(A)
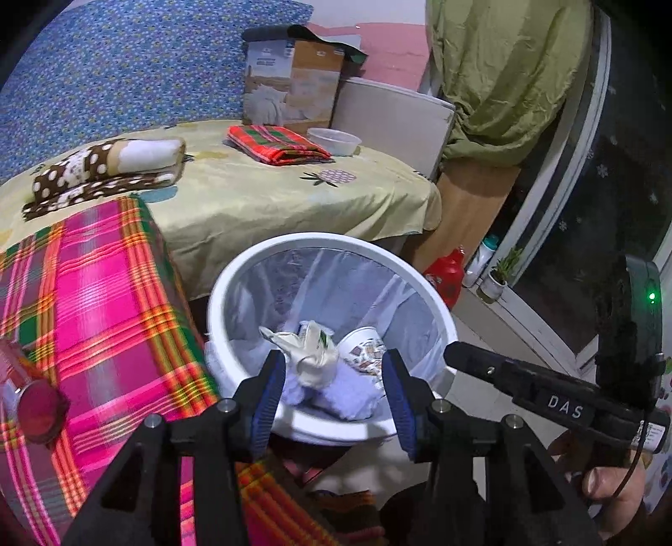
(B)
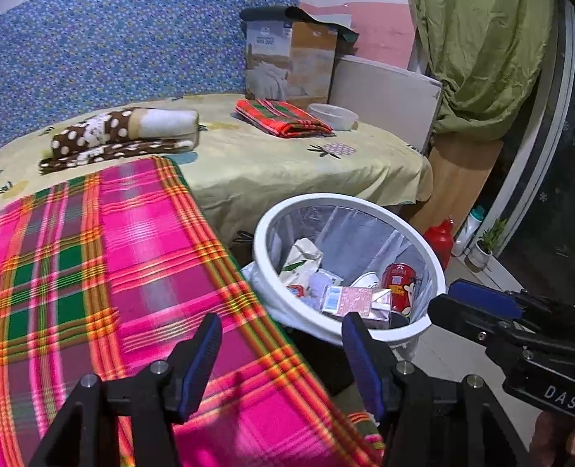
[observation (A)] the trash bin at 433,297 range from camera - 281 mm
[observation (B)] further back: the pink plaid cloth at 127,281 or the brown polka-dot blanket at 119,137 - the brown polka-dot blanket
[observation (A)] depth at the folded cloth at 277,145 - 707 mm
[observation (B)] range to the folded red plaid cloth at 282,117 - 870 mm
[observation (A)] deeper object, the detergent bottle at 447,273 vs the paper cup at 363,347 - the detergent bottle
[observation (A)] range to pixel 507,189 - 754 mm
